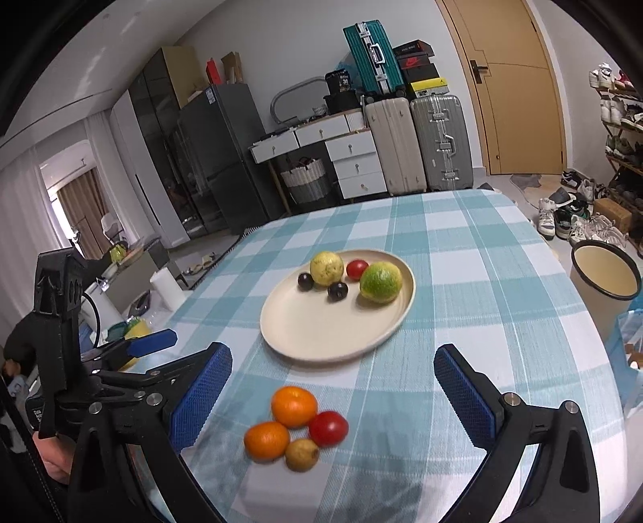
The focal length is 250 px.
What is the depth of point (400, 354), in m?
0.232
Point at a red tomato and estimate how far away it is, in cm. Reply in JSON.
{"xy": [329, 427], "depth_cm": 16.5}
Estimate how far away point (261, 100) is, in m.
1.860
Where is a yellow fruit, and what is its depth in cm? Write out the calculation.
Pixel: (326, 266)
Opposite edges: (326, 251), (326, 285)
Apparent size = 285 - 251 = 34 px
Physical size: about 4.6 cm
Distance from the camera = focal length * physical size / apparent size = 250 * 4.6 / 34 = 33.8 cm
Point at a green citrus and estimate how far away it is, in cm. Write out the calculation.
Pixel: (380, 282)
Opposite edges: (372, 300), (390, 262)
Apparent size = sqrt((390 - 372)^2 + (300 - 262)^2) = 42 px
Physical size: about 4.7 cm
Distance from the camera = focal length * physical size / apparent size = 250 * 4.7 / 42 = 28.0 cm
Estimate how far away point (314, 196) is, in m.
1.905
